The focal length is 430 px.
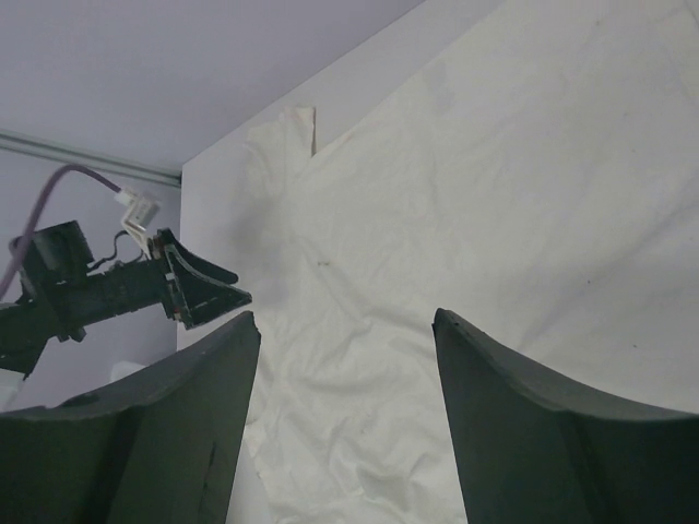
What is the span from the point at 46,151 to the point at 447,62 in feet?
2.529

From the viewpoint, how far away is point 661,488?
47 millimetres

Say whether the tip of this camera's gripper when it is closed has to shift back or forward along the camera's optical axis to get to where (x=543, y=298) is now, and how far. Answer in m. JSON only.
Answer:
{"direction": "forward", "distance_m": 0.209}

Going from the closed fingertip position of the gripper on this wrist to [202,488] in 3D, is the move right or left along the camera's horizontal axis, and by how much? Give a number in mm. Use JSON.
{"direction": "left", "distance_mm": 31}

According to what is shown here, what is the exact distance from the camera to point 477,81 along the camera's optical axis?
422 millimetres

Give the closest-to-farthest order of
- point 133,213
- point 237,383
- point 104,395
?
point 104,395 < point 237,383 < point 133,213

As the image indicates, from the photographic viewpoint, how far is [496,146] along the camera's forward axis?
15.83 inches

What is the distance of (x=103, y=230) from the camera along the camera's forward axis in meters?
0.869

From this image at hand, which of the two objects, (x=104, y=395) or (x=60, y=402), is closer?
(x=104, y=395)

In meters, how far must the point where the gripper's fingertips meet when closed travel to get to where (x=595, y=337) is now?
0.264

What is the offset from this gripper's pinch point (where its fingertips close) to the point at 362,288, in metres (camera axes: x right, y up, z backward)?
(0.015, -0.007, -0.359)

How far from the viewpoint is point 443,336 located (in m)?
0.136

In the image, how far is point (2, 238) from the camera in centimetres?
74.9

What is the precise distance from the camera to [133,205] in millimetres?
482

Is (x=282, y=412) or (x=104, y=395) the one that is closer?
(x=104, y=395)

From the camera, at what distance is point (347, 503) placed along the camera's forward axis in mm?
492

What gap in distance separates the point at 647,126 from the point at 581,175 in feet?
0.177

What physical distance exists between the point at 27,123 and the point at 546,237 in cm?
85.5

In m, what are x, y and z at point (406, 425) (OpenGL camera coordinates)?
(0.059, -0.165, -0.445)

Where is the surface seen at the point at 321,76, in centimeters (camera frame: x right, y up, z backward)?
(-4.1, 27.2, -60.3)

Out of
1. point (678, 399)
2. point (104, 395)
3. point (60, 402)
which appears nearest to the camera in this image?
point (104, 395)

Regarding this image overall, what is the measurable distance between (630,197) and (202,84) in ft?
1.902

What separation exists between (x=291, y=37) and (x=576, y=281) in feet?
1.457

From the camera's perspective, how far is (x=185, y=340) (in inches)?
33.15

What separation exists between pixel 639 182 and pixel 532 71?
0.467 ft

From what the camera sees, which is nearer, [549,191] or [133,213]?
[549,191]

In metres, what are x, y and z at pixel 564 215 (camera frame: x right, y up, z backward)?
(0.178, 0.044, -0.353)
